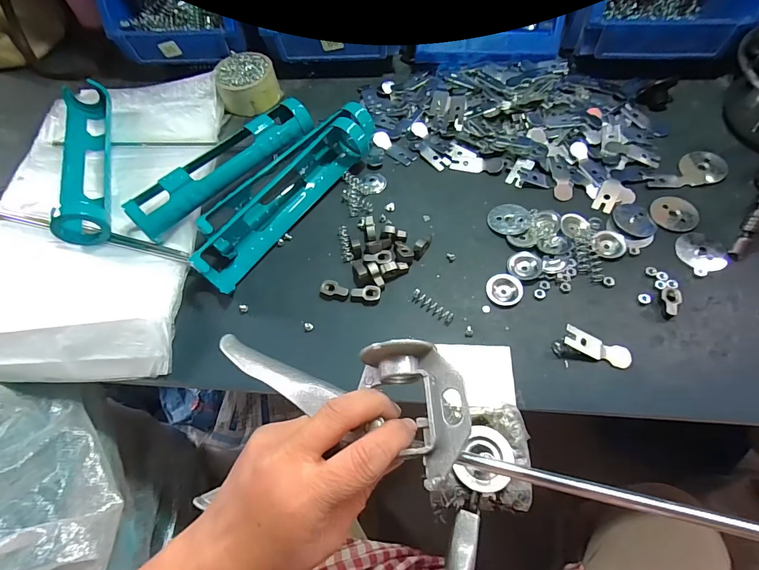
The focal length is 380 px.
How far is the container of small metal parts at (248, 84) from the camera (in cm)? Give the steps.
Endpoints: (215, 85), (280, 85)
Actual size ≈ 9.5 cm
Apparent size = 280 − 215 = 65 px
Distance = focal length × actual size ÷ apparent size = 380 × 9.5 ÷ 65 = 55.5 cm
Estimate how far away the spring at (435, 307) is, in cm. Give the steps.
Endpoints: (412, 293), (452, 321)
Actual size ≈ 4.9 cm
Apparent size = √((452 − 412)² + (321 − 293)²) = 49 px
Distance = focal length × actual size ÷ apparent size = 380 × 4.9 ÷ 49 = 38.0 cm
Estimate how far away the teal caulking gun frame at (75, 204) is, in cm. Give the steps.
Endpoints: (87, 80), (87, 246)
Actual size ≈ 21.2 cm
Apparent size = 246 − 80 = 166 px
Distance = focal length × actual size ÷ apparent size = 380 × 21.2 ÷ 166 = 48.5 cm
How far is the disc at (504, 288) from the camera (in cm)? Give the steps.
Endpoints: (485, 290), (523, 290)
Actual size ≈ 3.9 cm
Apparent size = 523 − 485 = 38 px
Distance = focal length × actual size ÷ apparent size = 380 × 3.9 ÷ 38 = 39.0 cm
